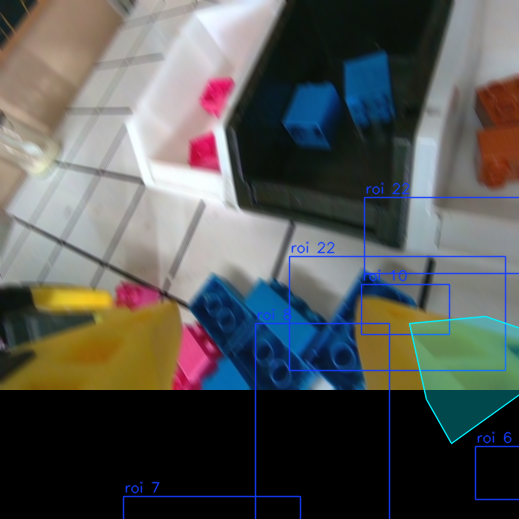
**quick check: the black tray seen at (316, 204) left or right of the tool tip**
Right

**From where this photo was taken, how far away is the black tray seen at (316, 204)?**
Approximately 8.1in

